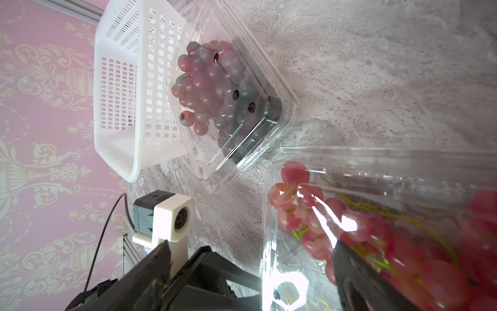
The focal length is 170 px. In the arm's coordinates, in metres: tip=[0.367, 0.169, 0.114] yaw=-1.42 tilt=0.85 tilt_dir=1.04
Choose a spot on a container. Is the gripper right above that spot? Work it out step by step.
Container: at (408, 205)
Going straight down, the gripper lands at: (319, 210)
Gap right in the picture ≈ 0.065 m
Gap up in the picture ≈ 0.016 m
Picture right, in the arm's axes = (cos(yaw), sin(yaw)) = (cos(-1.42), sin(-1.42)) = (0.150, -0.989)
Picture up, in the arm's axes = (-sin(yaw), cos(yaw)) = (0.989, 0.150)
Move = gap right × picture right + gap up × picture up = 0.065 × (0.150, -0.989) + 0.016 × (0.989, 0.150) = (0.026, -0.062) m
Goal = tip + move = (0.367, 0.169) + (0.026, -0.062) = (0.393, 0.107) m
Distance to move = √(0.026² + (-0.062)²) = 0.067 m
Lined up (within 0.02 m)? 0.067 ≥ 0.02, so no
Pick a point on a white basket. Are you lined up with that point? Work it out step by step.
White basket: at (138, 29)
Going straight down, the gripper lands at: (319, 210)
Gap right in the picture ≈ -0.171 m
Gap up in the picture ≈ 0.189 m
Picture right, in the arm's axes = (cos(yaw), sin(yaw)) = (cos(-1.42), sin(-1.42)) = (0.150, -0.989)
Picture up, in the arm's axes = (-sin(yaw), cos(yaw)) = (0.989, 0.150)
Move = gap right × picture right + gap up × picture up = -0.171 × (0.150, -0.989) + 0.189 × (0.989, 0.150) = (0.161, 0.197) m
Goal = tip + move = (0.367, 0.169) + (0.161, 0.197) = (0.528, 0.366) m
Distance to move = √(0.161² + 0.197²) = 0.254 m
Lined up (within 0.02 m)? 0.254 ≥ 0.02, so no
